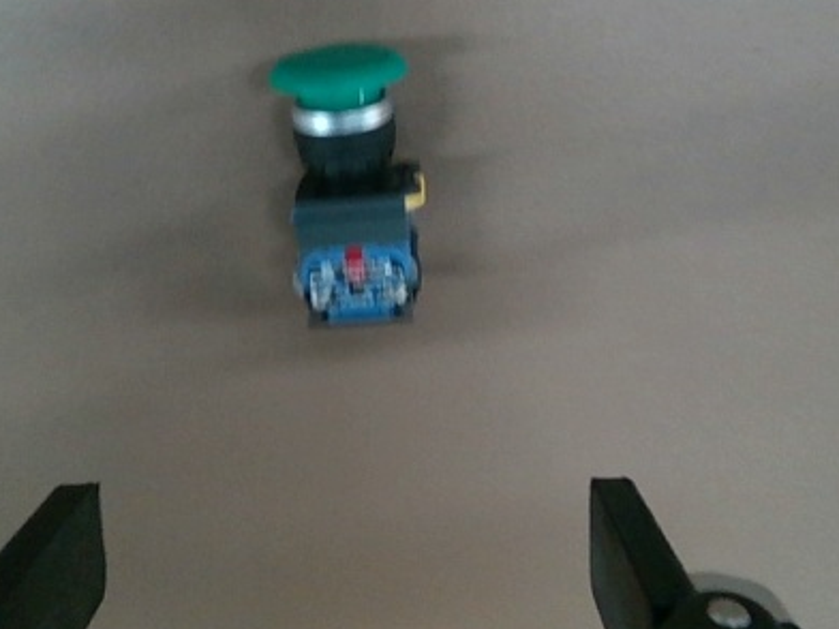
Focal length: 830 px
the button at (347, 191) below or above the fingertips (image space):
above
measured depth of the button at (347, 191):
0.241 m
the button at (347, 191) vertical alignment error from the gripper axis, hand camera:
up by 0.051 m
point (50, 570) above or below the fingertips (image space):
below
